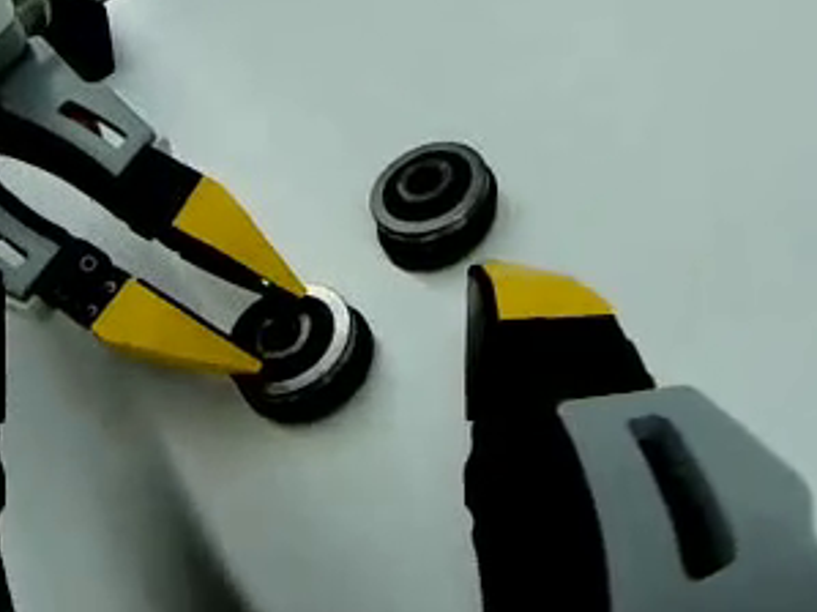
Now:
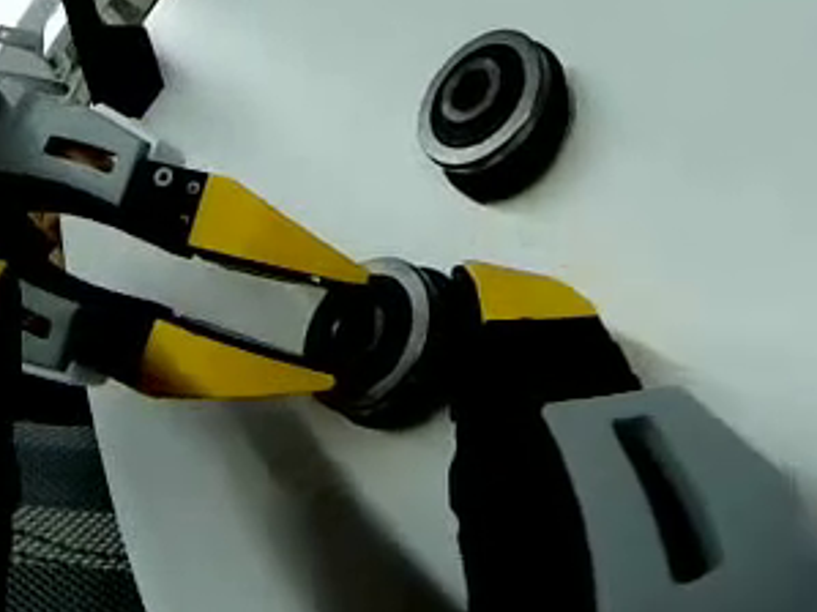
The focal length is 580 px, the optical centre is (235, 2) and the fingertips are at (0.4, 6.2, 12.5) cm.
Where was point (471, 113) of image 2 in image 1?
[419, 197]
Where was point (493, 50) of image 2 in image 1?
[450, 156]
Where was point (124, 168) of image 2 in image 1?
[130, 147]
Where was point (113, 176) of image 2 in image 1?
[118, 151]
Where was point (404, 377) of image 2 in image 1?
[317, 378]
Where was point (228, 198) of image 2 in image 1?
[215, 199]
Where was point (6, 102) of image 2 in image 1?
[34, 55]
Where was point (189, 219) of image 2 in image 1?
[178, 206]
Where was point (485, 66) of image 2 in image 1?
[440, 166]
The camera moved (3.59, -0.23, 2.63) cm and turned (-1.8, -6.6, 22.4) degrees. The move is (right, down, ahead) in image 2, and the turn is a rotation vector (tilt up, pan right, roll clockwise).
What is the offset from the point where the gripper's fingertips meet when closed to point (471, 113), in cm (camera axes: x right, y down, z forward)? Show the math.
Match in image 1: (419, 197)
Lens distortion: too large to triangulate
Depth: about 13.3 cm
Right of the camera: about 5.8 cm
Down from the camera: about 2.7 cm
Offset = (right, down, depth) - fingertips = (5.8, 2.7, 13.3) - (0.4, 6.2, 12.5) = (5.4, -3.5, 0.8) cm
Between the fingers? no
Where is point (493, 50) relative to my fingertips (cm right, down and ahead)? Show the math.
Match in image 1: (450, 156)
Lens distortion: too large to triangulate
Depth: about 14.3 cm
Right of the camera: about 6.9 cm
Down from the camera: about 1.3 cm
Offset = (right, down, depth) - fingertips = (6.9, 1.3, 14.3) - (0.4, 6.2, 12.5) = (6.5, -4.9, 1.8) cm
Between the fingers? no
